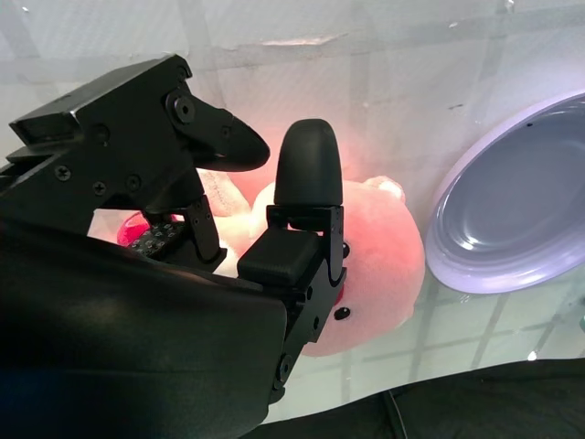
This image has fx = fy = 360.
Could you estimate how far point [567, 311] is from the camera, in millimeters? 424 mm.
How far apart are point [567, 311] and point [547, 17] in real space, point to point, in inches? 13.9 in.
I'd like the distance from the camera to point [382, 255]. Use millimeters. 208 mm.
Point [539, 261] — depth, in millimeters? 322 mm.
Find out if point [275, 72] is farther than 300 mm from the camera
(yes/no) No.
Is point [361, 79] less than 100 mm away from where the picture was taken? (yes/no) No.
